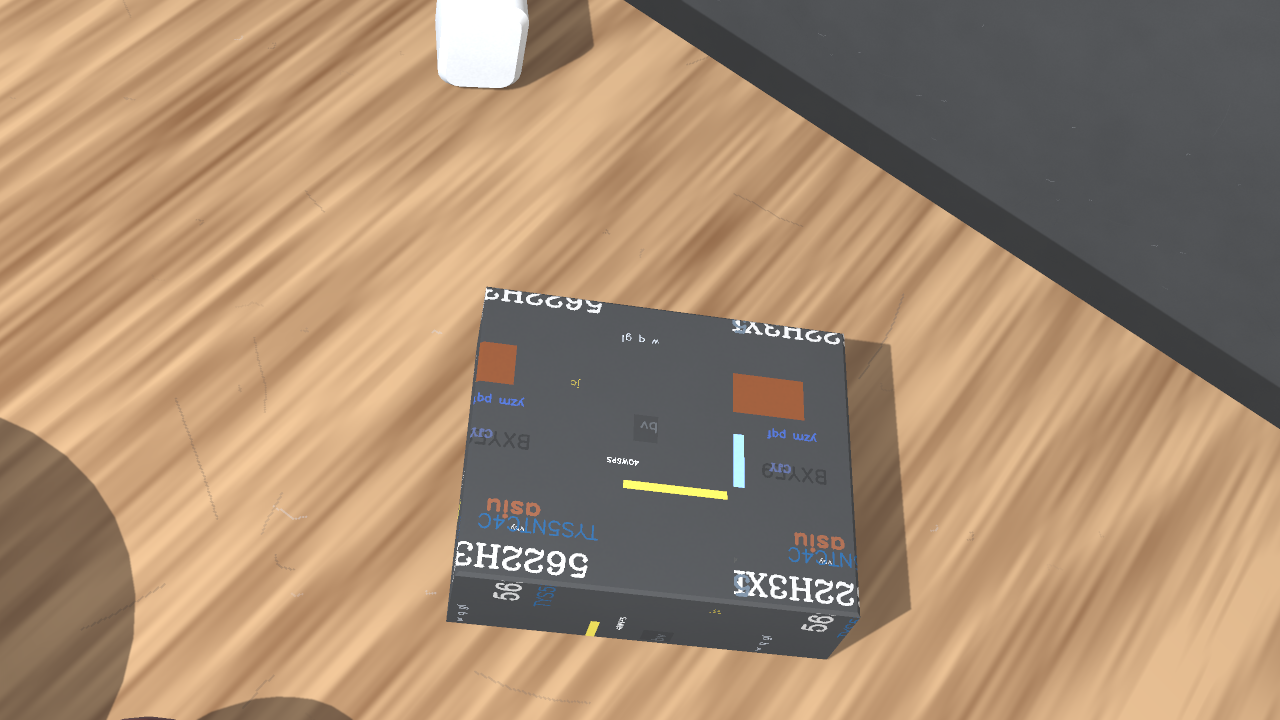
[INFO] the spot at (749,611) depth from viewpoint: 12.2 in.
[INFO] lens-to-spot at (721,518) distance: 12.5 in.
[INFO] sensor-to-box seen at (656,479) distance: 12.6 in.
[INFO] Euclidean distance the box seen at (656,479) to the spot at (506,621): 1.8 in.
[INFO] depth reading for the spot at (506,621): 12.6 in.
[INFO] lens-to-spot at (742,575) distance: 12.2 in.
[INFO] depth reading for the spot at (748,526): 12.5 in.
[INFO] range the spot at (242,671) to the spot at (748,526): 4.5 in.
